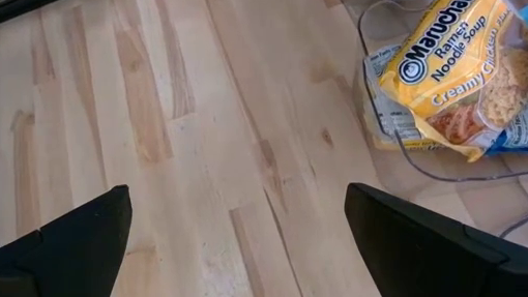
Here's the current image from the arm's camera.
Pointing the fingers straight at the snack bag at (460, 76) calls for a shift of 7.3 in to the right and 0.6 in up.
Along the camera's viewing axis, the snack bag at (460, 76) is 10.5 in out.
